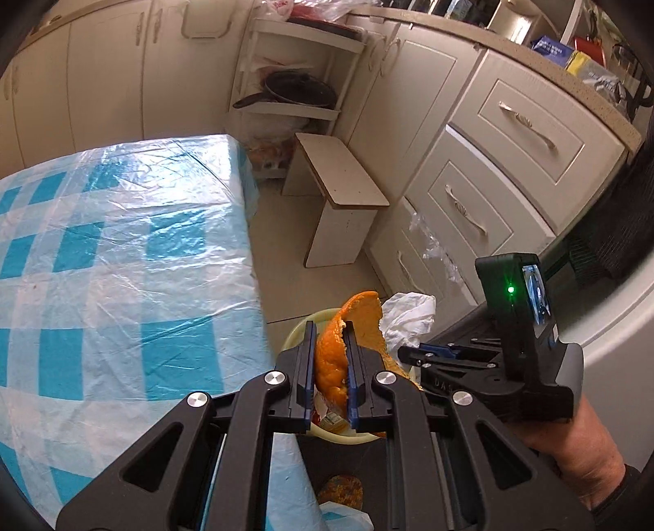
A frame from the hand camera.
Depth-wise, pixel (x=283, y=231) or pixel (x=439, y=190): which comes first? pixel (x=439, y=190)
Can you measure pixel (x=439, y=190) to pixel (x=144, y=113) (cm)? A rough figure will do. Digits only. 106
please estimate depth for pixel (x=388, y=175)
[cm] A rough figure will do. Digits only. 65
